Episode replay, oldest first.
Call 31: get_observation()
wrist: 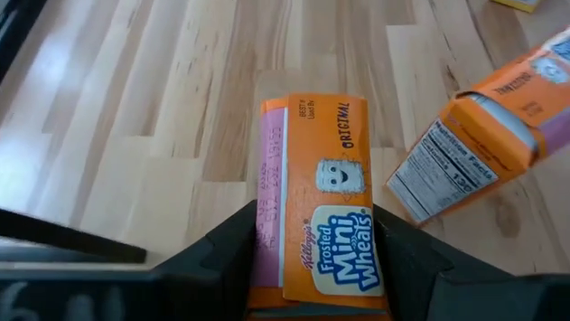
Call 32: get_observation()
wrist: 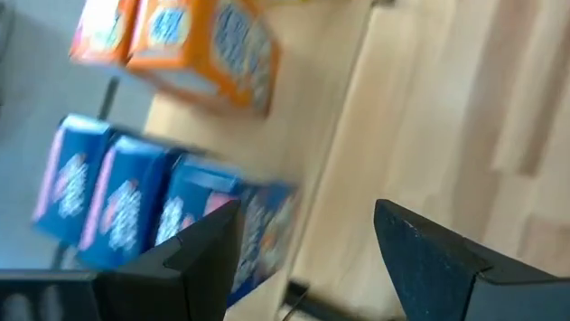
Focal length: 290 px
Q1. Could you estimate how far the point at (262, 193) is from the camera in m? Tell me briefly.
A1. Approximately 0.171 m.

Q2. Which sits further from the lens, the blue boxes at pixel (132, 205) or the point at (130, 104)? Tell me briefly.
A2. Farther: the point at (130, 104)

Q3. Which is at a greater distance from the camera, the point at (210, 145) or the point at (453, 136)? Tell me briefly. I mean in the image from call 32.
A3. Probably the point at (453, 136).

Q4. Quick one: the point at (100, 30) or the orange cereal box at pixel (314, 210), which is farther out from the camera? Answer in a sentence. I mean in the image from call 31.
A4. I think the point at (100, 30).

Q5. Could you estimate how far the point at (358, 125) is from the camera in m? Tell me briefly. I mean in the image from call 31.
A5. Around 0.093 m.

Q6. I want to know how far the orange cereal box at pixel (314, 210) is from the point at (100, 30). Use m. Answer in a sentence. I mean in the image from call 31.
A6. I'd say 0.378 m.

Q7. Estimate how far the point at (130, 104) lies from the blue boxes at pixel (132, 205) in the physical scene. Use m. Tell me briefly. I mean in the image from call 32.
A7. 1.745 m or so.

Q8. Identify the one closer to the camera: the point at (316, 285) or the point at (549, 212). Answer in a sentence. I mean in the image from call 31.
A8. The point at (316, 285) sits closer.

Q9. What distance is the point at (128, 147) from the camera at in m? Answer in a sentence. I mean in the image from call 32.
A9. It's roughly 0.158 m from the lens.

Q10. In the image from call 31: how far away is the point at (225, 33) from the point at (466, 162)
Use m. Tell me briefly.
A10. Around 0.275 m.

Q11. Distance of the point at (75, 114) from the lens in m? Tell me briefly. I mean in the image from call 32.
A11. About 1.803 m.

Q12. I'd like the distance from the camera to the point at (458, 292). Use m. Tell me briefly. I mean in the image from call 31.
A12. Estimated at 0.050 m.

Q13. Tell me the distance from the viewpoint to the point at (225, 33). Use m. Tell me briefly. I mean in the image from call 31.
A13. Depth: 0.319 m.

